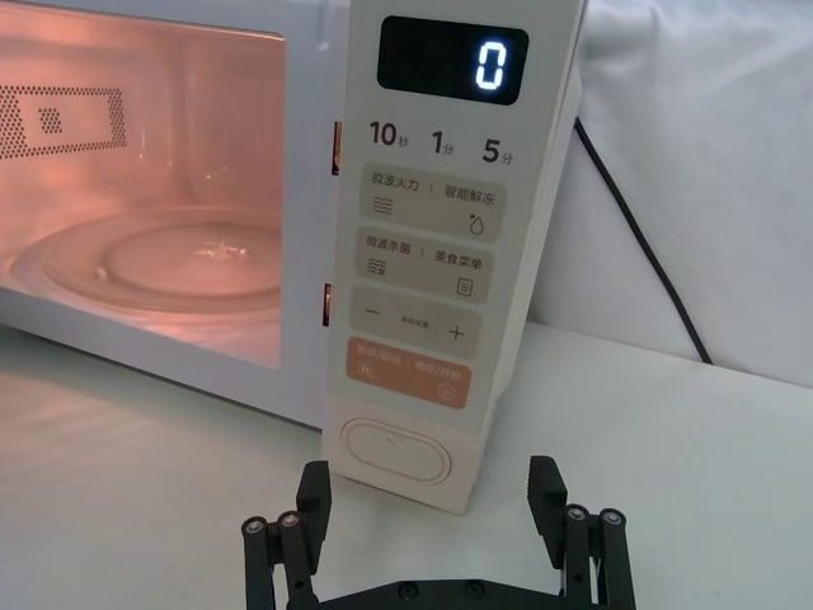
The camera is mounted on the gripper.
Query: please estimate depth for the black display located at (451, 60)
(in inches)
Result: Depth: 6.9 in.
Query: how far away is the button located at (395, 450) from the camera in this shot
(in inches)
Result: Depth: 9.8 in.
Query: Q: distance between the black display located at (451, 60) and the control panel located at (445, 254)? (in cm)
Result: ~7.1 cm
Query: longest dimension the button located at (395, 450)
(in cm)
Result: That's around 5.7 cm.
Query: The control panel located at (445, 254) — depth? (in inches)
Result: I'd estimate 7.9 in.
